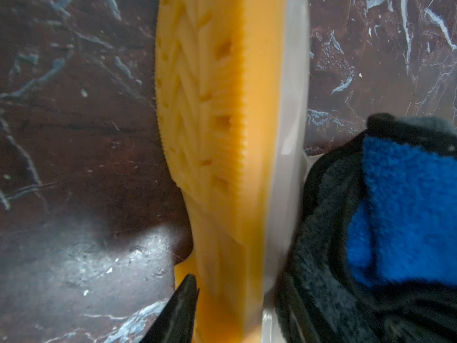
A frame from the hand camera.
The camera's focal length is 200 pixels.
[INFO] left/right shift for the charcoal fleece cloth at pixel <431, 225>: 0.061 m to the right
